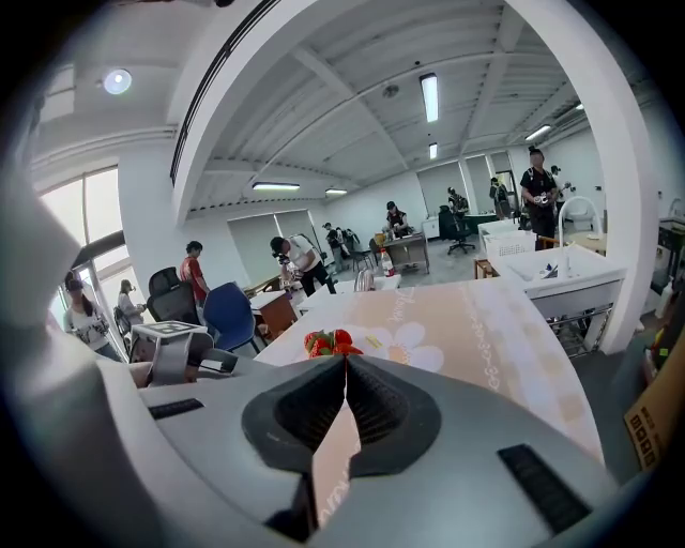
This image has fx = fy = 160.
[request] How far away does the strawberries near <331, 344> sit from the point where this was shot?
[reply] Depth: 0.19 meters.
[request] Measure how far the strawberries near <331, 344> and the point at <257, 277> are from each other.
[reply] Close to 4.63 meters.
[request] If I'm looking through this camera, how far away is the point at <335, 350>?
[reply] I'd estimate 0.18 meters.
[request] Check whether the distance from the camera to the point at <262, 197> is below 5.1 meters.
[reply] yes
[request] Give me the range from the camera to the point at <225, 275>.
[reply] Around 3.40 meters.
[request] does the point at <323, 350> sit further than 0.4 meters away from the lens
[reply] no
